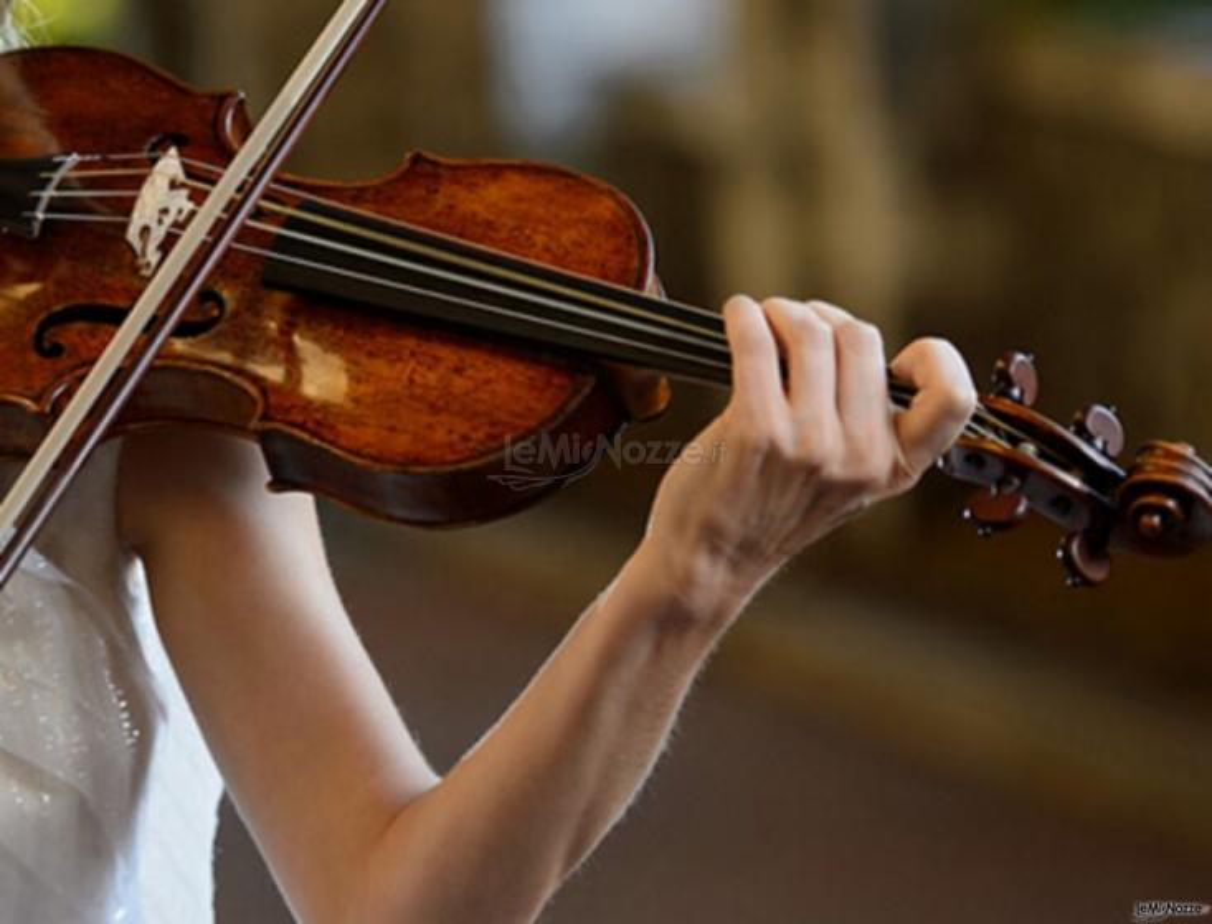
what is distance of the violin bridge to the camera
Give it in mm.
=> 1191
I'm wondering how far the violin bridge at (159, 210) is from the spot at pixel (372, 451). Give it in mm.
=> 140
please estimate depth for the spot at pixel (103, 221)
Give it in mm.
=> 1200
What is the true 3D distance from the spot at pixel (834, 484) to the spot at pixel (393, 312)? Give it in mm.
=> 173
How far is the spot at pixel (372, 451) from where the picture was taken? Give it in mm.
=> 1105
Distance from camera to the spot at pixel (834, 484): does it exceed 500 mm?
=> yes
